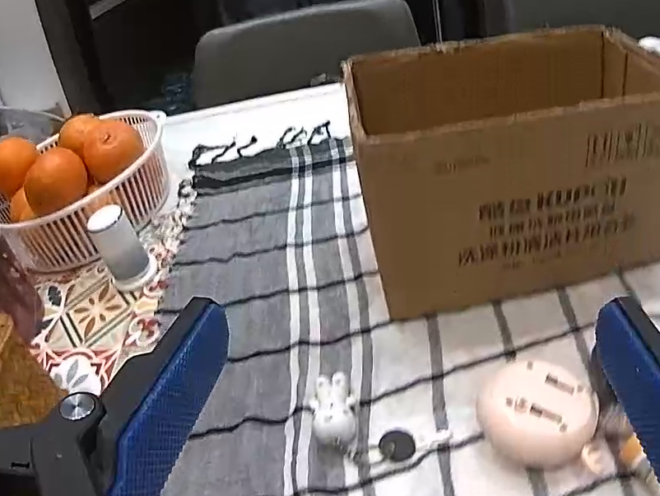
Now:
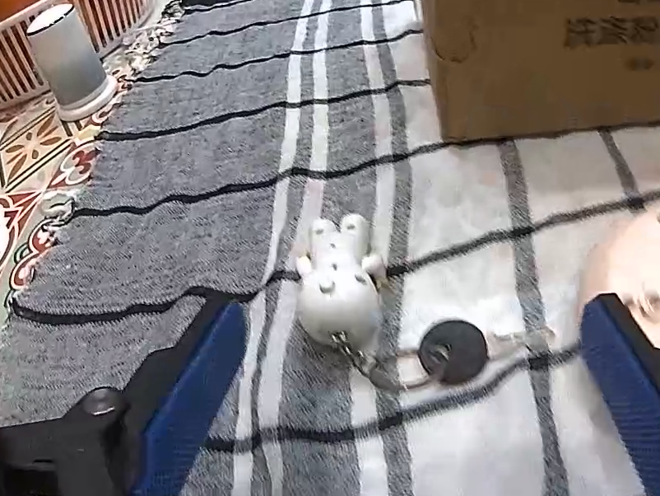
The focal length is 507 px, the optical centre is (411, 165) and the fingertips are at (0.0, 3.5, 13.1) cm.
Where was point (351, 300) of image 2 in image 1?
[341, 423]
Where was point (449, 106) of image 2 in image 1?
[391, 303]
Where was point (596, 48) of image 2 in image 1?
[480, 262]
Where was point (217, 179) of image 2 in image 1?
[250, 347]
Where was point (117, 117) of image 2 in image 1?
[167, 297]
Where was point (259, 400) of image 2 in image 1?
[296, 475]
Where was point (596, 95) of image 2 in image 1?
[485, 286]
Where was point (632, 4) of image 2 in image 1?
[500, 236]
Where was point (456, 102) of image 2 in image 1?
[395, 301]
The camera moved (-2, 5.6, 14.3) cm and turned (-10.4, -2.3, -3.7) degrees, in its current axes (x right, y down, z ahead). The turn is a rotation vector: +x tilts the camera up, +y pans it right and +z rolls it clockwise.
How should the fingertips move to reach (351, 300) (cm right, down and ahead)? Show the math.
In image 1: (341, 423)
Lens distortion: too large to triangulate
Depth ≈ 14.7 cm
Right of the camera = (x - centre x) × depth / focal length = (351 - 411) × 14.7 / 507 = -1.7 cm
Down from the camera = (y - centre y) × depth / focal length = (300 - 165) × 14.7 / 507 = 3.9 cm
Offset = (right, down, depth) - fingertips = (-1.7, 3.9, 14.7) - (0.0, 3.5, 13.1) = (-1.7, 0.4, 1.6) cm
Between the fingers? maybe
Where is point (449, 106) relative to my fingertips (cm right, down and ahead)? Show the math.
In image 1: (391, 303)
Lens distortion: small
Corrected for the turn = (391, 303) rotated by (10.4, 2.3, 3.7) degrees = (406, 207)
Parallax in y = 207 - 106 = 101 px
Pixels from centre = 207 - 165 = 42 px
Depth = (focal length × move down - pixels from centre × move ahead) / parallax = (507 × 5.6 - 42 × 14.3) / 101 = (2839.2 - 600.6) / 101 = 2238.6 / 101 = 22.2 cm
Right of the camera = (x - centre x) × depth / focal length = (449 - 411) × 22.2 / 507 = 1.7 cm
Down from the camera = (y - centre y) × depth / focal length = (106 - 165) × 22.2 / 507 = -2.6 cm
Offset = (right, down, depth) - fingertips = (1.7, -2.6, 22.2) - (0.0, 3.5, 13.1) = (1.7, -6.1, 9.1) cm
Between the fingers? no
